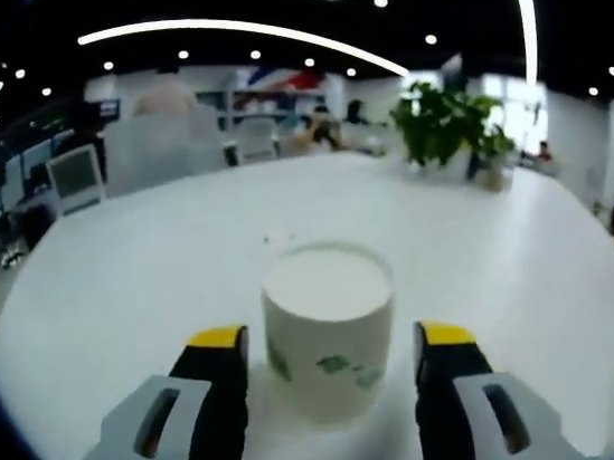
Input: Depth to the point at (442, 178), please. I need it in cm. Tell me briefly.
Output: Estimated at 62 cm.
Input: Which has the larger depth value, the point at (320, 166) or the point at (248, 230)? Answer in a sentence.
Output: The more distant is the point at (320, 166).
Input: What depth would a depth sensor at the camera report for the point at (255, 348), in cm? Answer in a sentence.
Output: The depth is 15 cm.
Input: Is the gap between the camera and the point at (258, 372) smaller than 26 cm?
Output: Yes
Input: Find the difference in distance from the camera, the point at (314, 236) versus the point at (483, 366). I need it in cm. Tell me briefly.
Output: Something like 26 cm.
